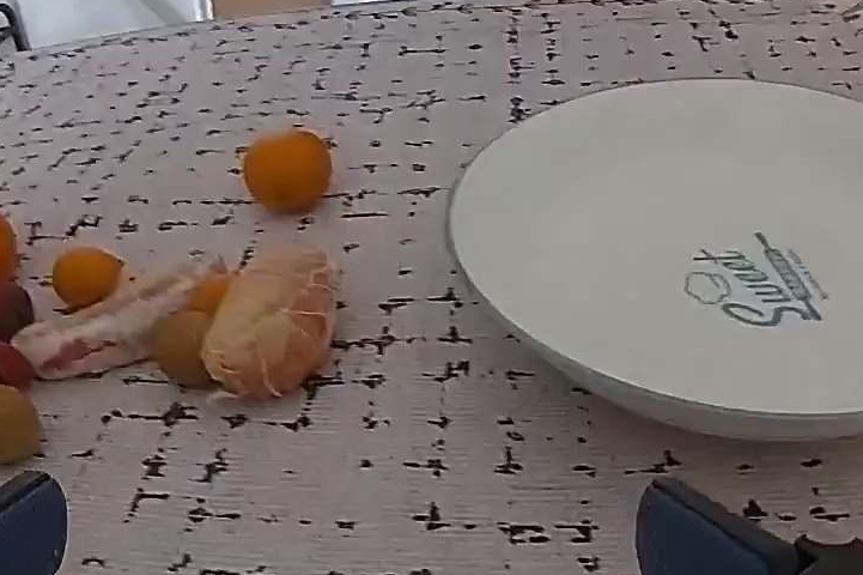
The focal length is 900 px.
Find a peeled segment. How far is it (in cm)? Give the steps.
Location: (271, 333)
Edges: (226, 296), (329, 347)
Apparent span = √((329 − 226)² + (347 − 296)²) = 115 px
Actual span ≈ 3.8 cm
Depth = focal length × actual span / apparent span = 900 × 3.8 / 115 = 29.7 cm
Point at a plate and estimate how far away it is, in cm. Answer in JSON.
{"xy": [729, 258], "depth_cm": 30.2}
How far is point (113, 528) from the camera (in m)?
0.245
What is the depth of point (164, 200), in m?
0.406
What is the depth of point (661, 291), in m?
0.293
